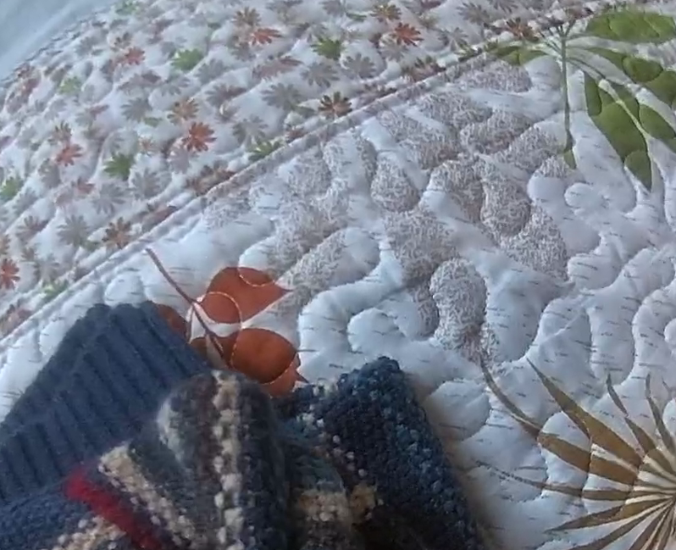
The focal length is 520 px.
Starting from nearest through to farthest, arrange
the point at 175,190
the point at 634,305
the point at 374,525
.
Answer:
the point at 374,525, the point at 634,305, the point at 175,190

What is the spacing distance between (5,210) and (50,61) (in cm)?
8.9

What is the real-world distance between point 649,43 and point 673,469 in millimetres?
196

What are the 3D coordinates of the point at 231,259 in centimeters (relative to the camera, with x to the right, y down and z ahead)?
(-3.7, -0.6, 17.9)

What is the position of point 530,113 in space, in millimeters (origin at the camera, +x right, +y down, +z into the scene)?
(77, -67, 192)

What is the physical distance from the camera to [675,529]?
5.43 inches

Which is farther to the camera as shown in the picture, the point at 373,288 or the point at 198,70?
the point at 198,70

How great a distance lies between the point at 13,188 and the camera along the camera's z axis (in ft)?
0.660

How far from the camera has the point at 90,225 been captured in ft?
0.622

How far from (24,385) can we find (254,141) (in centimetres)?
12.9

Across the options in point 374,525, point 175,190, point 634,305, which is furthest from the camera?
point 175,190

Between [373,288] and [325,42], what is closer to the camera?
[373,288]

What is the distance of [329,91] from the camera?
0.200m

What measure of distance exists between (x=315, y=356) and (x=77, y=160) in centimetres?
13.4

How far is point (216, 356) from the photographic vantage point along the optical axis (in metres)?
0.168

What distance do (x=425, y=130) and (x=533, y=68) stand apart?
0.205 feet

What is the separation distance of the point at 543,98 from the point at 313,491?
0.576 feet

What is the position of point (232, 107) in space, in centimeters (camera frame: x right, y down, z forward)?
(-4.0, -6.9, 20.1)

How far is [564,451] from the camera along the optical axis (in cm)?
15.0

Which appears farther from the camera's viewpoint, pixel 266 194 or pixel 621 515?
pixel 266 194

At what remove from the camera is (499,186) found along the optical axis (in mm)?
182

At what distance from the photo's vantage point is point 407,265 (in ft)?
0.567

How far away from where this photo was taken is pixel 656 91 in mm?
197
